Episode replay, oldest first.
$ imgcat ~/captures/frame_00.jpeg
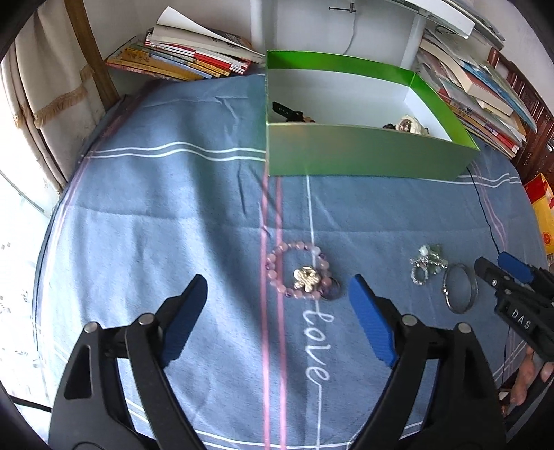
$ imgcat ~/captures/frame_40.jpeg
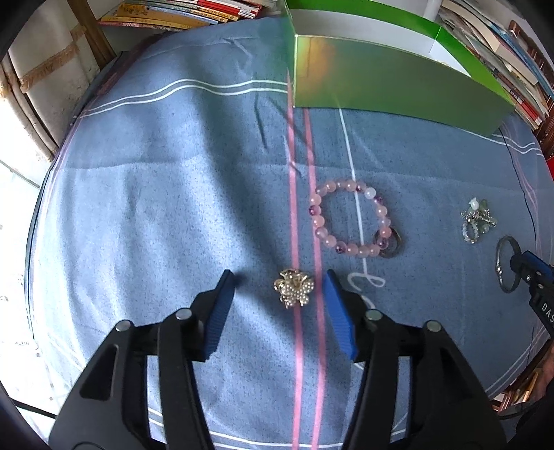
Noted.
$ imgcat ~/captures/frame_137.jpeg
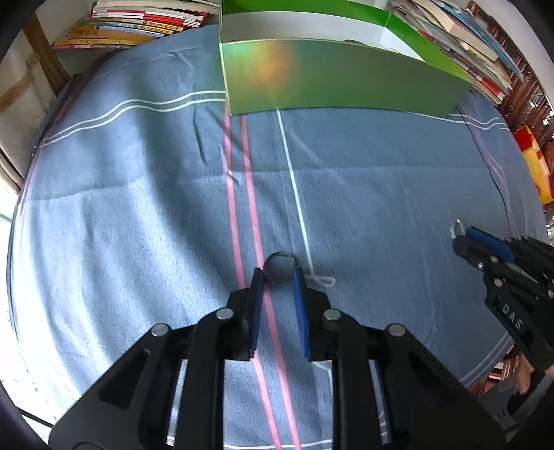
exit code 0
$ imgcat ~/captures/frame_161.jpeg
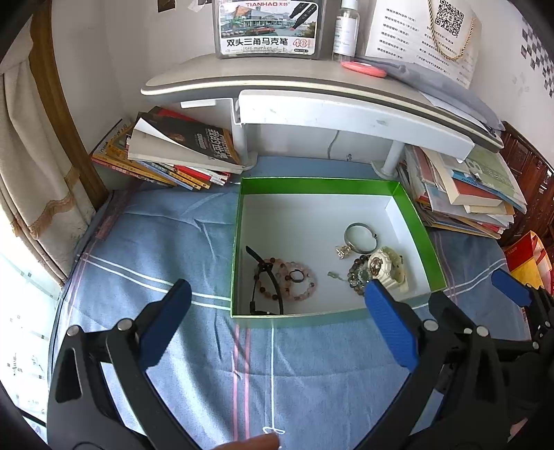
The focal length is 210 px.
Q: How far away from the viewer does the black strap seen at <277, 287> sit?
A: 270mm
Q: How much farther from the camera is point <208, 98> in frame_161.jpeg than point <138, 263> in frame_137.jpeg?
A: 27mm
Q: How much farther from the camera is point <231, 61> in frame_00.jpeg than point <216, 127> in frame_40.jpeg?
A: 142mm
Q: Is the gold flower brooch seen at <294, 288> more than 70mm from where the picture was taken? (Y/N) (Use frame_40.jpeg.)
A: Y
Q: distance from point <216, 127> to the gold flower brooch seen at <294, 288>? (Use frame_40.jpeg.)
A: 137mm
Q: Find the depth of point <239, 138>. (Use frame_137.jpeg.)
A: 159mm
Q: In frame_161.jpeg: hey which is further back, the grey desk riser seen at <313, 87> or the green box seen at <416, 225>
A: The green box
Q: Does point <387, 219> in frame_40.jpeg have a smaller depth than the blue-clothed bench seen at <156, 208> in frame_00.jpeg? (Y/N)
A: Y
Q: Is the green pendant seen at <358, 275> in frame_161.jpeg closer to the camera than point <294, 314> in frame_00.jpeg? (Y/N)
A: N
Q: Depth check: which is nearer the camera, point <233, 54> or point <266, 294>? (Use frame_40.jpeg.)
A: Point <266, 294>
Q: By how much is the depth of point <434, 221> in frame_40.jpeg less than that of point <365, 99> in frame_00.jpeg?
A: 173mm
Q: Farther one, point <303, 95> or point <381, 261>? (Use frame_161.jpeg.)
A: Point <381, 261>
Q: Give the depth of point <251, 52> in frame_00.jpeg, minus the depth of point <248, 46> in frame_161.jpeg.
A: 99mm
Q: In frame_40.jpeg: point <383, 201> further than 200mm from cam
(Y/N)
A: N
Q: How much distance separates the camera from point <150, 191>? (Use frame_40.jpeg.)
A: 148mm
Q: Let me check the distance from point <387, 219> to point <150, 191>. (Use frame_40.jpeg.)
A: 179mm
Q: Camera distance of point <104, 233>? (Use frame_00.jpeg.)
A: 194mm
